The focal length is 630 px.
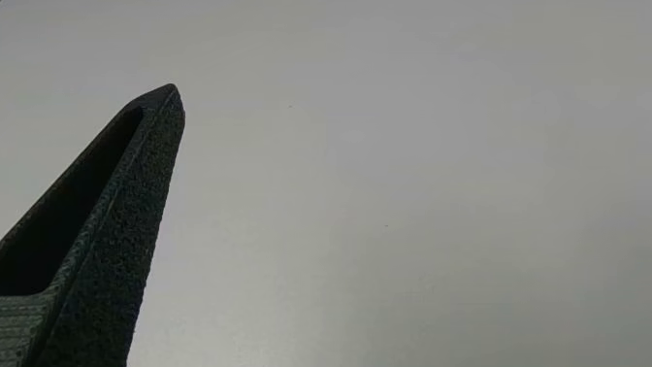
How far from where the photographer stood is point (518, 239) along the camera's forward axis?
0.823 feet

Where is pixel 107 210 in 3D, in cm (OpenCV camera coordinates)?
(-3.0, 0.3, 9.2)

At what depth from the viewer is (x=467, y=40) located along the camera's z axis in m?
0.34

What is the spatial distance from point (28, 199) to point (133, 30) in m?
0.14

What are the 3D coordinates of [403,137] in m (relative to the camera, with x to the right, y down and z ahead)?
(0.038, -0.022, 0.299)

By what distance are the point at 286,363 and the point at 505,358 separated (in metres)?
0.08

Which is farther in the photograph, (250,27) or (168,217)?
(250,27)

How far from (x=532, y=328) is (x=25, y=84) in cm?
31.0

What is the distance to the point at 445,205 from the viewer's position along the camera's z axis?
0.880 feet

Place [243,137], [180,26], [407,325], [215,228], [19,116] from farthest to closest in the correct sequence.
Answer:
[180,26] → [19,116] → [243,137] → [215,228] → [407,325]

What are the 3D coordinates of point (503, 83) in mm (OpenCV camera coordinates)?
(92, -51, 313)

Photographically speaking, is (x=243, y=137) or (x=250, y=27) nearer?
(x=243, y=137)

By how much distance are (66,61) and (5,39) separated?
62 millimetres

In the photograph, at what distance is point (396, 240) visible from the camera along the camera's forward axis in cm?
26.0

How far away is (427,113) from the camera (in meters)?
0.31

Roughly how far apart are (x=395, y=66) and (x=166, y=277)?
16.0cm

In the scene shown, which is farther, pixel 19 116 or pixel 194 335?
pixel 19 116

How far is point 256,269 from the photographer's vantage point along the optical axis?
0.859 feet

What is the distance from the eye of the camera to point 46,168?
1.062ft

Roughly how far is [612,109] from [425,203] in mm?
107

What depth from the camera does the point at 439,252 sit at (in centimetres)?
25.3

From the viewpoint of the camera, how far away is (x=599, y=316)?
22.3cm

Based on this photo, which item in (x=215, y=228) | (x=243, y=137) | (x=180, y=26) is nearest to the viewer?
(x=215, y=228)
